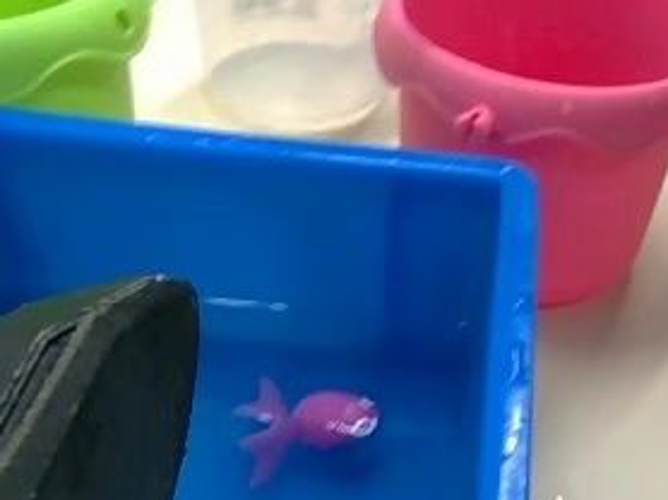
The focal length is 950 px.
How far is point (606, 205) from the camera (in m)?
0.298
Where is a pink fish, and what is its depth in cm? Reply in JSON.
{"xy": [330, 419], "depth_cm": 25.8}
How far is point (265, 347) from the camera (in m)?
0.283
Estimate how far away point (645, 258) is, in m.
0.365
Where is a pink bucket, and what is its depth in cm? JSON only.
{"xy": [565, 61], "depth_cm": 35.6}
